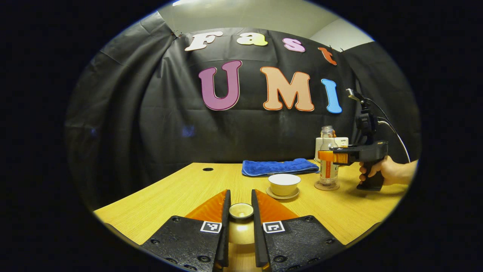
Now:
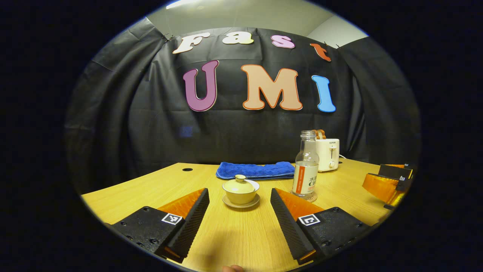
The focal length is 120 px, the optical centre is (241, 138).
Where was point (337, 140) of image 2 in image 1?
[346, 138]
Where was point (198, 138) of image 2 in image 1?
[216, 137]
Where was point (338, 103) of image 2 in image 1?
[343, 105]
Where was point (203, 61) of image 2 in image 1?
[220, 60]
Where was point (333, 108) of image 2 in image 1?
[340, 110]
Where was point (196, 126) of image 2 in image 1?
[213, 125]
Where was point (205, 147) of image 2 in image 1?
[224, 146]
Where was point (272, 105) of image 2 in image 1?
[289, 106]
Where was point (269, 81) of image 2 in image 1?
[286, 83]
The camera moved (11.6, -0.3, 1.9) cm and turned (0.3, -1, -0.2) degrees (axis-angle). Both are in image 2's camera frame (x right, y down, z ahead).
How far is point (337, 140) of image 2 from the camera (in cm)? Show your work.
Match in image 1: (346, 138)
Lens distortion: too large to triangulate
Estimated depth ≈ 39.7 cm
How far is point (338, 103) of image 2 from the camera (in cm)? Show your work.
Match in image 1: (343, 105)
Lens distortion: too large to triangulate
Estimated depth ≈ 58.9 cm
